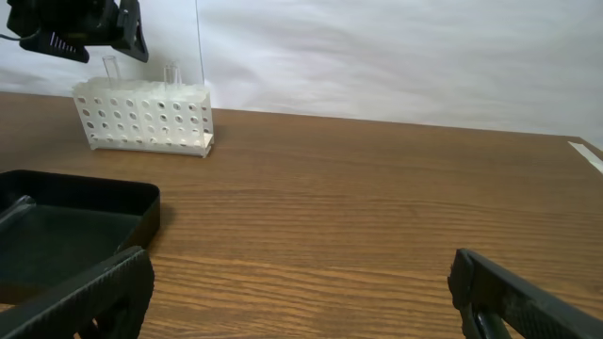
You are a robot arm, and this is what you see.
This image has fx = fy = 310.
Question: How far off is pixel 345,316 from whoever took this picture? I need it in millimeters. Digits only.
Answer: 266

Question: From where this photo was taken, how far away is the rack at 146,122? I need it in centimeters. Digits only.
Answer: 44.7

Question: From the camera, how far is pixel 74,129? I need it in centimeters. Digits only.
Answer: 51.7

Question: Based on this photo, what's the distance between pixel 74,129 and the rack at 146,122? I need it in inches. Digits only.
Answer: 6.8

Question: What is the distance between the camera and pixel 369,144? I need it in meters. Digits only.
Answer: 0.542

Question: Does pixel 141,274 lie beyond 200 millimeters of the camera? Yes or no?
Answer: No.

